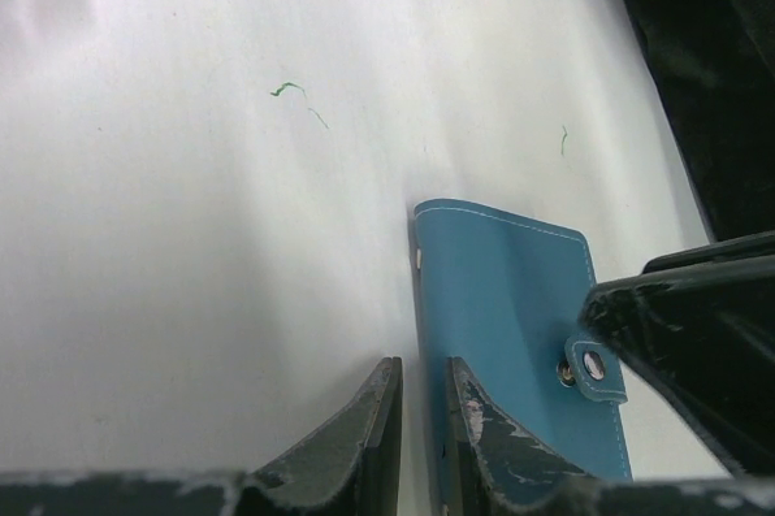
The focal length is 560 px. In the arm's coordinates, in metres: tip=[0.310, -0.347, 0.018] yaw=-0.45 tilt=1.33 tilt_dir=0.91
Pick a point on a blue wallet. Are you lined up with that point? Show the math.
Blue wallet: at (507, 298)
Spot straight below the gripper: (398, 376)
Offset right in the image: about 0.029 m
Offset up in the image: about 0.026 m
Image right, in the arm's axes = (cos(yaw), sin(yaw)) = (cos(-0.45), sin(-0.45)) = (0.900, -0.435)
Image up, in the arm's axes = (-sin(yaw), cos(yaw)) = (0.435, 0.900)
Move = offset right * image right + offset up * image up = 0.029 * (0.900, -0.435) + 0.026 * (0.435, 0.900) = (0.037, 0.011) m
New position = tip + move = (0.310, -0.347) + (0.037, 0.011) = (0.347, -0.336) m
Length of the move = sqrt(0.037^2 + 0.011^2) = 0.039 m
Lined up (within 0.02 m)? 0.039 >= 0.02, so no
